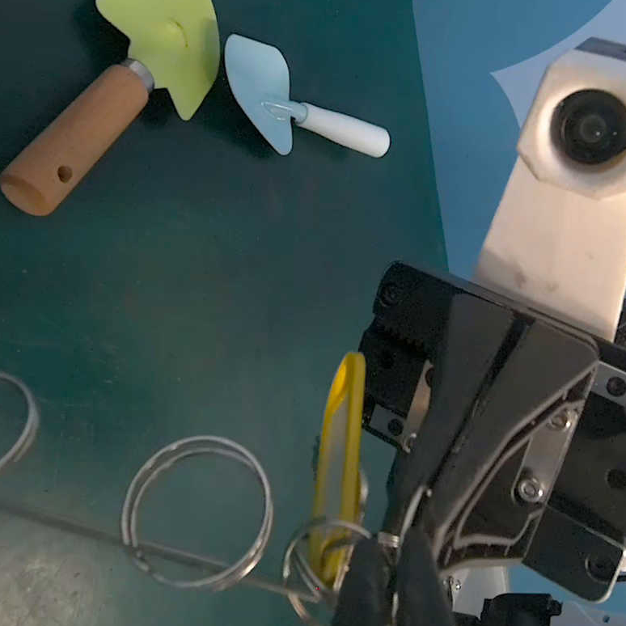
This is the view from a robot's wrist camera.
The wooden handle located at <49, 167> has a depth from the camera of twenty-two centimetres.
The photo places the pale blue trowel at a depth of thirty-six centimetres.
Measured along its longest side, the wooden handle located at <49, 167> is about eight centimetres.
